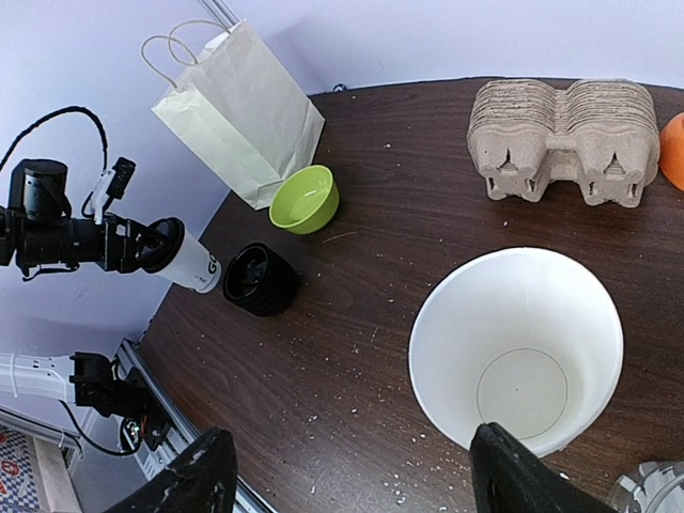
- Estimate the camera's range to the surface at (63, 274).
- About 57.8 cm.
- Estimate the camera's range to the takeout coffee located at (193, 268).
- About 50.4 cm.
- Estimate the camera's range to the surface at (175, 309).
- About 64.1 cm.
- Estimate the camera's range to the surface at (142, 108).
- About 63.1 cm.
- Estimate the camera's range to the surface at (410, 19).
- About 52.1 cm.
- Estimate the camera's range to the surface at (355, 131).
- About 63.3 cm.
